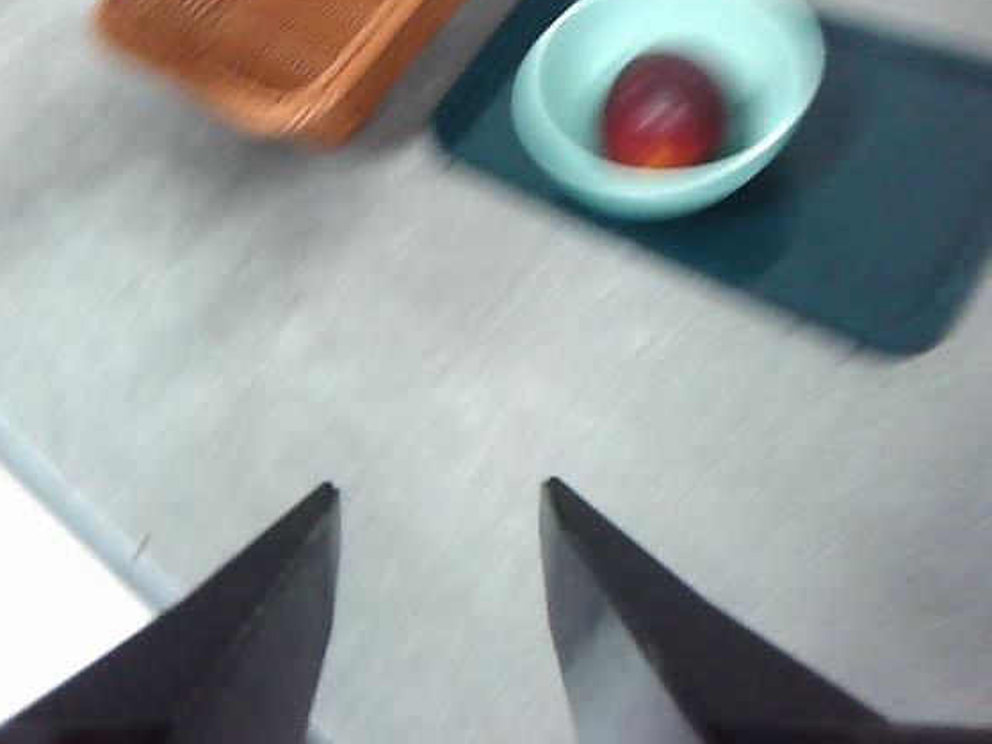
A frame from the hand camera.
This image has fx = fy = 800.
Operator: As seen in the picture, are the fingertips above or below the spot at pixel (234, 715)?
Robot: above
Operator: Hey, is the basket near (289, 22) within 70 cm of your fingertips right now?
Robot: yes
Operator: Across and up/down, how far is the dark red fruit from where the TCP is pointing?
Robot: right 9.7 cm, then up 2.8 cm
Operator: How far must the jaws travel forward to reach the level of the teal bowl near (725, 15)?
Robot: 29.0 cm
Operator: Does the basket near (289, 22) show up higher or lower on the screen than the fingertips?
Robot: higher
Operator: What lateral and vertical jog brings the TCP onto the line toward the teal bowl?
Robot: right 13.2 cm, then up 6.6 cm
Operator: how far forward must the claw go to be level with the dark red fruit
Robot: 24.5 cm
